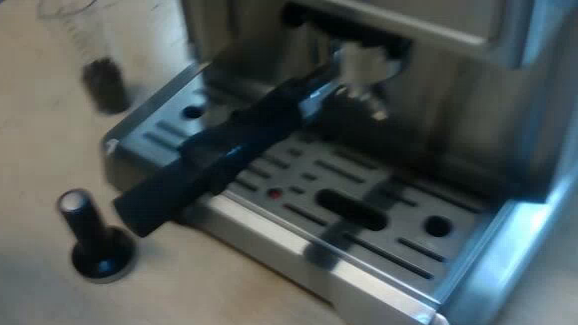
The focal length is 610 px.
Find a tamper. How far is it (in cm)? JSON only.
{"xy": [91, 239], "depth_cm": 45.2}
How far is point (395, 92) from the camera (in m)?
0.422
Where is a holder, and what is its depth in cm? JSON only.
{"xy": [363, 69], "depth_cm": 34.2}
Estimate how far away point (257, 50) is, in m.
0.485
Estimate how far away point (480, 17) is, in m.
0.223
